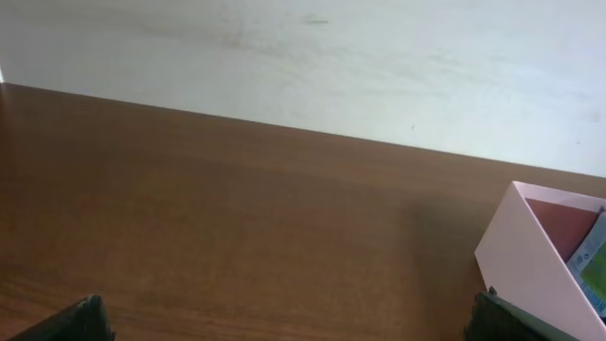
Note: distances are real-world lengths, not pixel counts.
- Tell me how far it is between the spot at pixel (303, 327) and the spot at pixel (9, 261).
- Approx. 24.9 centimetres
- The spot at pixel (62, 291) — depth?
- Approx. 28.0 centimetres
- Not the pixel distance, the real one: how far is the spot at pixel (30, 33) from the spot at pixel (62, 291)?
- Approx. 50.1 centimetres
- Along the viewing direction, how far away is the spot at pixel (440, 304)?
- Approx. 33.1 centimetres
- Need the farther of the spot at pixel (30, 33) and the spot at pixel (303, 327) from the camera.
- The spot at pixel (30, 33)
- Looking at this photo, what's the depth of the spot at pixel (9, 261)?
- Approx. 29.7 centimetres
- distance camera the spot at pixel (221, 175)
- Approx. 46.5 centimetres
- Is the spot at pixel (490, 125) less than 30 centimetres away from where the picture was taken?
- No
